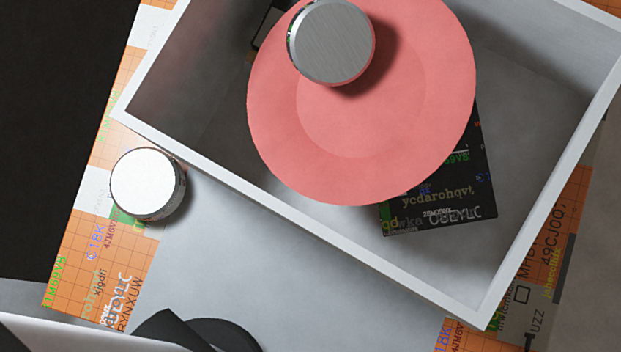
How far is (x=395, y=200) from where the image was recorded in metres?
0.979

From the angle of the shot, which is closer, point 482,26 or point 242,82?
point 482,26

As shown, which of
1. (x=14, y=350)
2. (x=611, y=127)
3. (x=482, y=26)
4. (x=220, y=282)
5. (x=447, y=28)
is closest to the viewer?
(x=14, y=350)

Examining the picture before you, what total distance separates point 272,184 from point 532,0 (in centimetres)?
37.0

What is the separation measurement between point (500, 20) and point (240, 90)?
12.64 inches

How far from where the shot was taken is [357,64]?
0.853 metres

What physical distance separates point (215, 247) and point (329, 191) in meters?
0.219

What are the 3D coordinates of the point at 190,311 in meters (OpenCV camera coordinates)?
(-0.139, 0.157, 1.011)

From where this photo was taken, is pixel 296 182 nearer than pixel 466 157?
Yes

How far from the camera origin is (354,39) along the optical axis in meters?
0.847

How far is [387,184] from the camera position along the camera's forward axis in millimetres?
839

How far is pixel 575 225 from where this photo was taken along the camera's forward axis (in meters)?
0.962

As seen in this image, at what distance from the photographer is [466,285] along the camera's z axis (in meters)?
0.966

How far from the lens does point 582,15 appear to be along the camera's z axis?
0.780 m

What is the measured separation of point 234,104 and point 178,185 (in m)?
0.120

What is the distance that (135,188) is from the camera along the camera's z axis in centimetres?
101.1

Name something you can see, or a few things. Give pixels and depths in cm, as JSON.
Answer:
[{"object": "can", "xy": [147, 183], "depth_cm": 100.9}]

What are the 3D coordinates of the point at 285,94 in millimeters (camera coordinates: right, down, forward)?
(-26, -85, 906)
